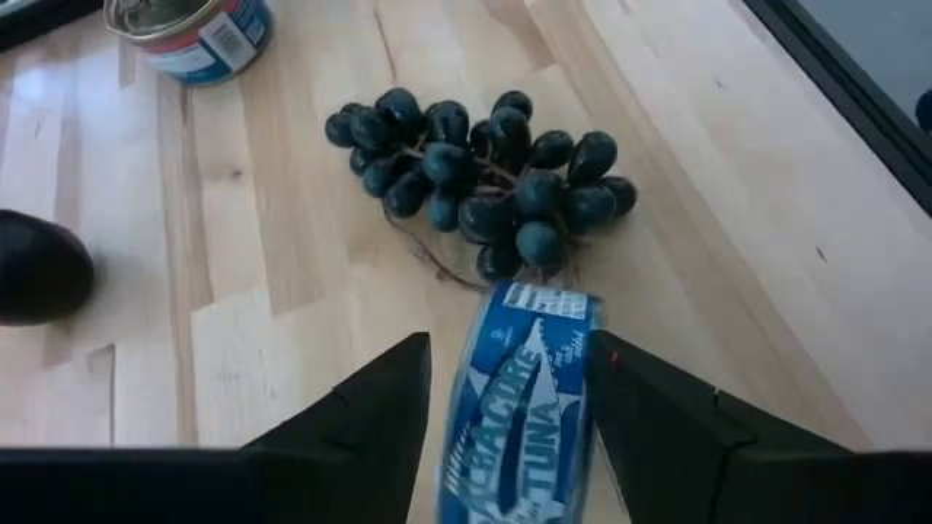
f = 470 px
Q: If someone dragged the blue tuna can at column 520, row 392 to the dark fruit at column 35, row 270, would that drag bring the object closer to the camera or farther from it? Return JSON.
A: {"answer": "farther"}
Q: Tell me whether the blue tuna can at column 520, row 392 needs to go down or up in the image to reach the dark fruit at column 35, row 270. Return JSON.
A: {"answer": "up"}
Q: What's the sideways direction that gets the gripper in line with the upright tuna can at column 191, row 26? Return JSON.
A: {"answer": "left"}
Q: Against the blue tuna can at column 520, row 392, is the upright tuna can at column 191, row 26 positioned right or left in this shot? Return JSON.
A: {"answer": "left"}
